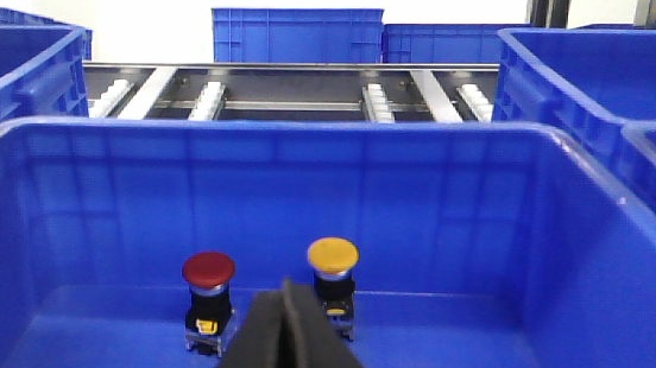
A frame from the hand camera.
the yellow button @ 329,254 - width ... 4 centimetres
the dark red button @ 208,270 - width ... 4 centimetres
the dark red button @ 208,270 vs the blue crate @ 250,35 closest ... The dark red button
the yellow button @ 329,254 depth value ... 44 centimetres
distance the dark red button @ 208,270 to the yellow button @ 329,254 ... 9 centimetres
